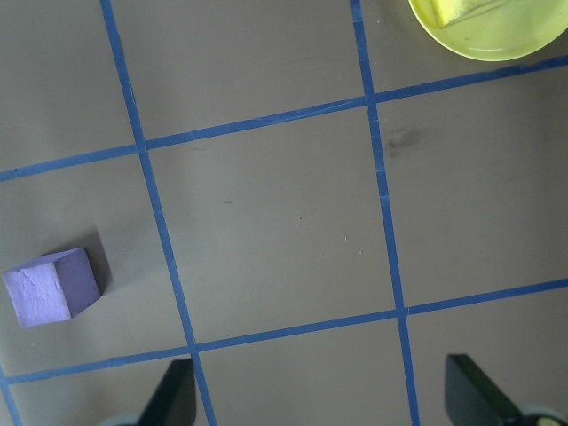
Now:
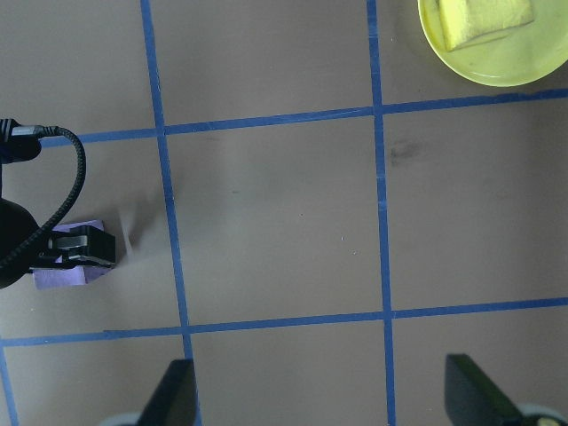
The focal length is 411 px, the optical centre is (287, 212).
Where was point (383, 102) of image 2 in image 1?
[375, 90]
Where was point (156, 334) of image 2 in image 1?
[163, 356]
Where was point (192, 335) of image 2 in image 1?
[200, 354]
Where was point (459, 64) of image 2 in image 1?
[453, 40]
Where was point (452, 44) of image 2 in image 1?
[444, 20]
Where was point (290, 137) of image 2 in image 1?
[280, 138]
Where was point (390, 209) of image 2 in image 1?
[394, 203]
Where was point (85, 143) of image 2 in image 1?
[61, 168]
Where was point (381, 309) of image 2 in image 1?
[393, 307]
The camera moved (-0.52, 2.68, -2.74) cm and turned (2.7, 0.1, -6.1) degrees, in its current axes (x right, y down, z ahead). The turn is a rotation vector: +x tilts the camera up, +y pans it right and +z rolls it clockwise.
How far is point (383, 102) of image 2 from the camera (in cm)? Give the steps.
Match in image 1: (375, 90)
Lens distortion: small
Without the rotation = (375, 90) rotated by (-2.7, -0.1, 6.1) degrees = (384, 121)
Disparity in y = 121 - 102 = 19 px
Pixels from centre = 121 - 212 = -91 px
Depth = (focal length · move down - pixels from centre · move ahead) / disparity = (411 · 2.68 - (-91) · (-2.74)) / 19 = (1101.48 - 249.34) / 19 = 852.14 / 19 = 44.8 cm
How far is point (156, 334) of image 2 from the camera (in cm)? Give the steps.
Match in image 1: (163, 356)
Lens distortion: small
Without the rotation = (163, 356) rotated by (-2.7, -0.1, 6.1) degrees = (144, 364)
Disparity in y = 364 - 334 = 30 px
Pixels from centre = 364 - 212 = 152 px
Depth = (focal length · move down - pixels from centre · move ahead) / disparity = (411 · 2.68 - 152 · (-2.74)) / 30 = (1101.48 - (-416.48)) / 30 = 1517.96 / 30 = 50.6 cm
